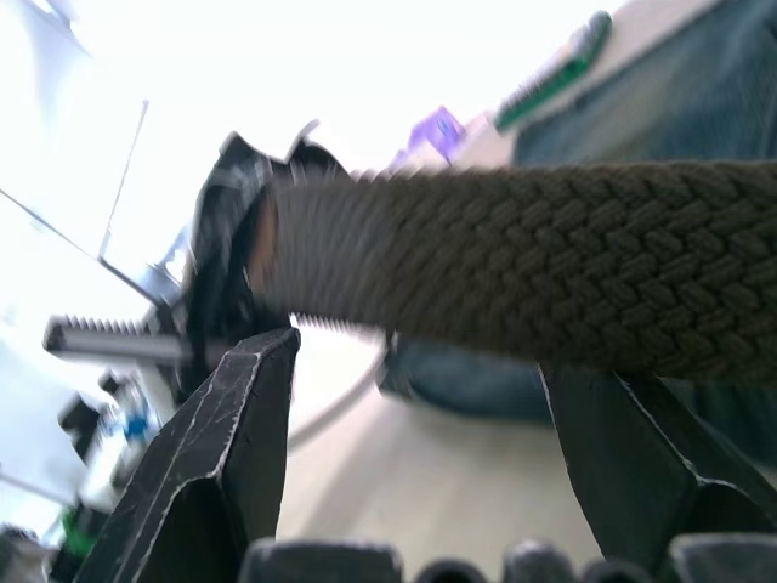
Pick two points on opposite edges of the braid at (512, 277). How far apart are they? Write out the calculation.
True size ≈ 2.8 cm
Edges: (512, 171), (512, 354)
Apparent size = 354 − 171 = 183 px
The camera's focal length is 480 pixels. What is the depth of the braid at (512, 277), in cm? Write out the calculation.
Depth = focal length × true size / apparent size = 480 × 2.8 / 183 = 7.3 cm
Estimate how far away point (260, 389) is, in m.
0.071
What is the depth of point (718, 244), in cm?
6.2
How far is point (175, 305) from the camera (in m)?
0.169
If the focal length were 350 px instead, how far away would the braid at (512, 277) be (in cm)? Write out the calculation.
Depth = focal length × true size / apparent size = 350 × 2.8 / 183 = 5.4 cm
